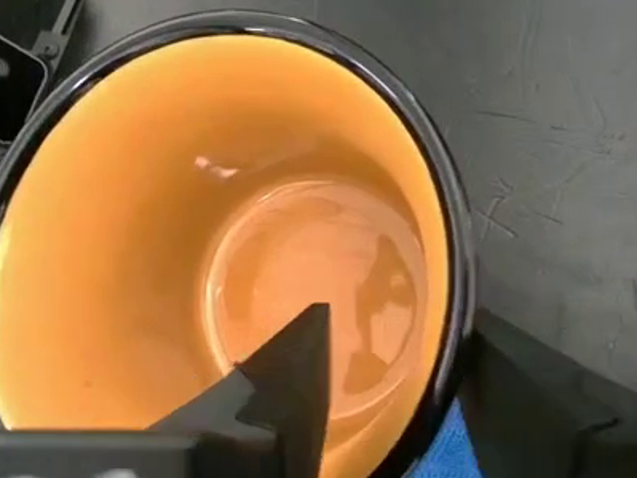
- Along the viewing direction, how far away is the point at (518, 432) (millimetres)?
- The depth is 73 mm.
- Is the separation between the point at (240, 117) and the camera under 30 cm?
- yes
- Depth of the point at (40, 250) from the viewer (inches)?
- The depth is 5.3 in.
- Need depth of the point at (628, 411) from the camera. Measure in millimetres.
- 60 mm from the camera.
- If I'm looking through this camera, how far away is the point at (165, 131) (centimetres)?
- Close to 13.9 cm.
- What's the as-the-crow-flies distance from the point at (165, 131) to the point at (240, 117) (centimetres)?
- Straight line: 2.0 cm.
